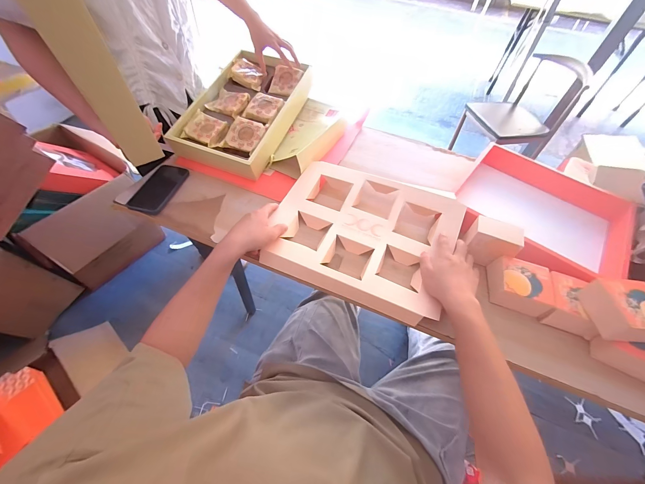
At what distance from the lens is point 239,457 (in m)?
0.30

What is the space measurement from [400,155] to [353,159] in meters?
0.14

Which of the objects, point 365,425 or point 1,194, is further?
point 1,194

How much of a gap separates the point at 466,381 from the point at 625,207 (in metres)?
0.61

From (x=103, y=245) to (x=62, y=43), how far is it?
88.7cm

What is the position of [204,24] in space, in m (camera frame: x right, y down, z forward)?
(-0.779, -1.436, 1.826)

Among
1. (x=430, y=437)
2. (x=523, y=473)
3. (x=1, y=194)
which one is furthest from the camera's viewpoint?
(x=1, y=194)

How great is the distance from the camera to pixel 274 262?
1.855 feet

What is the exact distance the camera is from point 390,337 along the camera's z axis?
121.1cm

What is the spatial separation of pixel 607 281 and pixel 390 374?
459 mm

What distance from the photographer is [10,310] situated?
940 millimetres

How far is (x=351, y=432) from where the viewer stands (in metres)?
0.43

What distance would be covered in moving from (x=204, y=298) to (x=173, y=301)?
0.157 ft

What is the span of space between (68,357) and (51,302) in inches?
8.58

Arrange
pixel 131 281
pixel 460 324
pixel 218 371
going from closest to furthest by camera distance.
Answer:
pixel 460 324
pixel 218 371
pixel 131 281

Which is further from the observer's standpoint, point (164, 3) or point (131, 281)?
point (131, 281)

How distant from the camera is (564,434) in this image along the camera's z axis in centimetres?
106.4

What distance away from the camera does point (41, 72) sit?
55.2cm

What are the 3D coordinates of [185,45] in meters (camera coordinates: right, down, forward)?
(-0.346, -0.497, 0.701)

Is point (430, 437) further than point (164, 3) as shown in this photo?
No

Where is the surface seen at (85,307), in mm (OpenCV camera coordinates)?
(-1050, 288, 1224)

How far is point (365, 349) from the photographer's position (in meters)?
1.18

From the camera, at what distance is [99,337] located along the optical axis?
1144 millimetres
